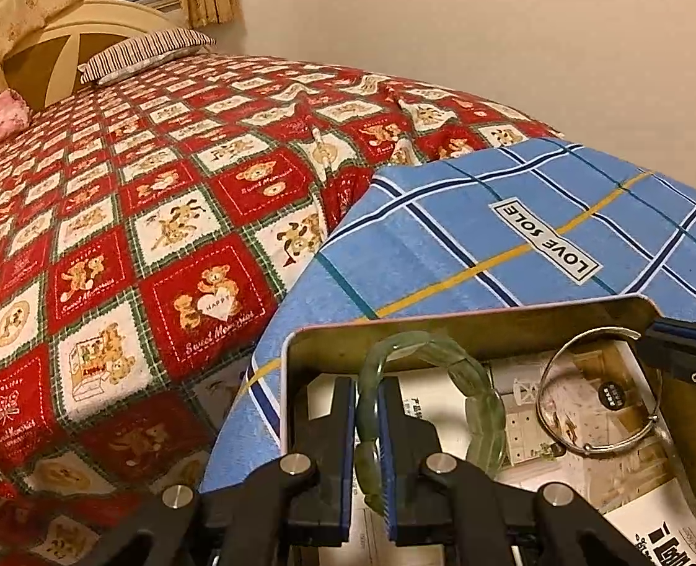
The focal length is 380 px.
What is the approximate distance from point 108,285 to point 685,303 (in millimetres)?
463

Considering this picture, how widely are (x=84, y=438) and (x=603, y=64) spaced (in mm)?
1507

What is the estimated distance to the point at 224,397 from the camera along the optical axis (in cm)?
27.8

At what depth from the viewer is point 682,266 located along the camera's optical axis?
0.236 meters

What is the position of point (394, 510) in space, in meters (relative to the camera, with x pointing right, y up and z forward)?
(0.009, -0.045, 0.066)

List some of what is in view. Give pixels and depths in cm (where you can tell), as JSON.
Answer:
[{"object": "silver bangle", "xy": [600, 449]}, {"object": "red quilt", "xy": [79, 235], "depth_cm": 32.0}, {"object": "open metal tin", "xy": [296, 353], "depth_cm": 15.9}, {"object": "green jade bangle", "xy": [473, 390]}]

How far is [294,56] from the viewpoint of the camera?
6.943 feet

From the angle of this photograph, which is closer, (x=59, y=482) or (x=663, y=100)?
(x=59, y=482)

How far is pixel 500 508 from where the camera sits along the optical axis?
0.059 m

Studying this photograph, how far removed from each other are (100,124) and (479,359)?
3.096ft

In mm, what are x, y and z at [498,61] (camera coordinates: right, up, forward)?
(577, 870, 1221)

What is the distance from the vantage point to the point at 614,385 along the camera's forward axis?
0.172m

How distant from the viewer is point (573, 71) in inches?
39.63

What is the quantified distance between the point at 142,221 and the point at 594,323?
369 mm

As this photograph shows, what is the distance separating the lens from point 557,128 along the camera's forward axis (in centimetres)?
118.7

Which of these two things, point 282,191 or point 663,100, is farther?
point 663,100

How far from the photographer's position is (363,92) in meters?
0.567

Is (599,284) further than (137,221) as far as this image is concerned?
No
